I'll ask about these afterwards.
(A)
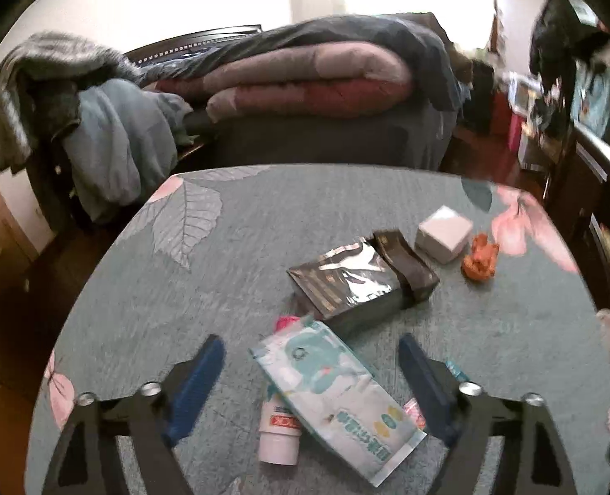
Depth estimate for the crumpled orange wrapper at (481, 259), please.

16.3 cm

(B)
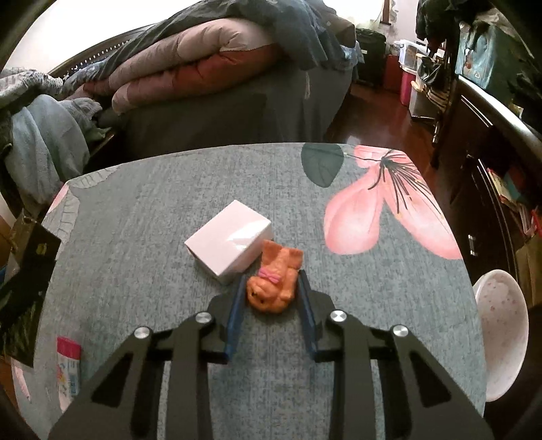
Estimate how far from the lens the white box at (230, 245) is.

12.5 cm

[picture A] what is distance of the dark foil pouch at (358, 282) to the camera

15.2 cm

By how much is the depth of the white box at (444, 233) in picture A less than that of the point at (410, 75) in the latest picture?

105.6 cm

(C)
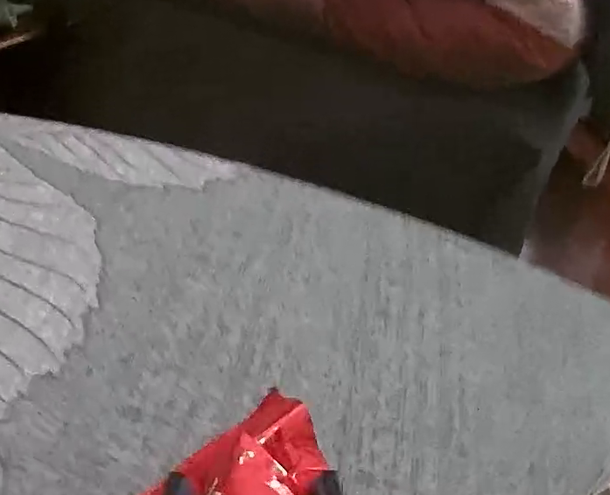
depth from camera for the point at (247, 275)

21.3 cm

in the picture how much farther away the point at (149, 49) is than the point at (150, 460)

40.9 cm

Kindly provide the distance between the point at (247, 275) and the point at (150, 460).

8.9 cm

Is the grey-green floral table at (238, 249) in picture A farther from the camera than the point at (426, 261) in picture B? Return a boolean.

True

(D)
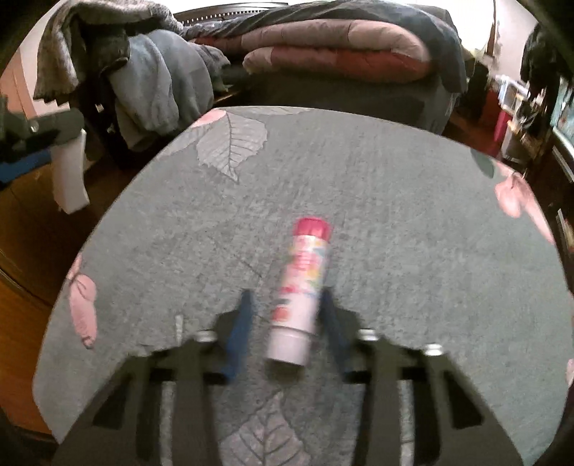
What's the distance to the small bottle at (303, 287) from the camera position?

11.0 cm

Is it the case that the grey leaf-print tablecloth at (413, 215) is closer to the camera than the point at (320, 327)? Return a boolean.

False

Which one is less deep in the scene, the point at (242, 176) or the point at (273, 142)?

The point at (242, 176)

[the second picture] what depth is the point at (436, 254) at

12.9 cm

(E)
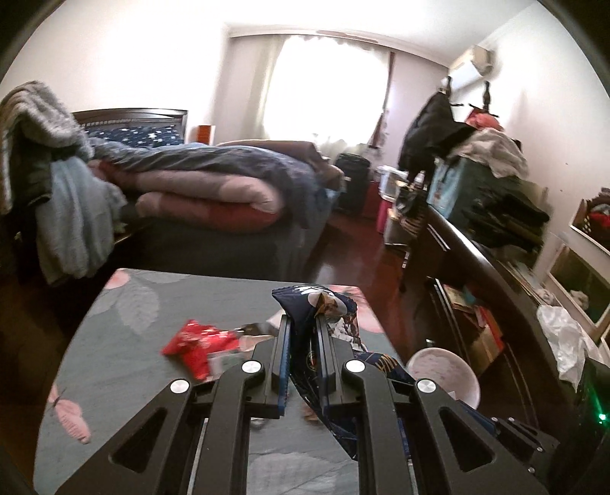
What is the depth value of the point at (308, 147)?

71.0 cm

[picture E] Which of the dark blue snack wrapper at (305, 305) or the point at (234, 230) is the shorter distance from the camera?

The dark blue snack wrapper at (305, 305)

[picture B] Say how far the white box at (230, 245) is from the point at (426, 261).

14.5 cm

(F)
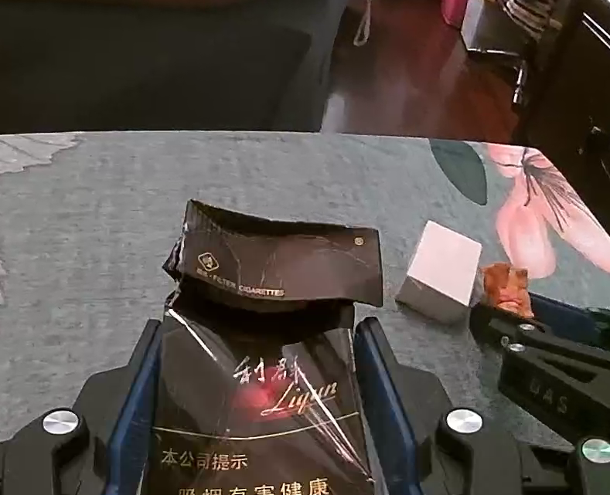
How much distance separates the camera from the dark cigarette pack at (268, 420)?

10.5 cm

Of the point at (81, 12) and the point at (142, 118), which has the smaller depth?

The point at (81, 12)

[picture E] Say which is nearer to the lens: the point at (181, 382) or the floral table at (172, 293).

The point at (181, 382)

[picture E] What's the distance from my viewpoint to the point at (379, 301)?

141.9 cm

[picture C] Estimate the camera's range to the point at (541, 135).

42.9 cm

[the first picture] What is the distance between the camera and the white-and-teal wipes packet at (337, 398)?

10.3 cm

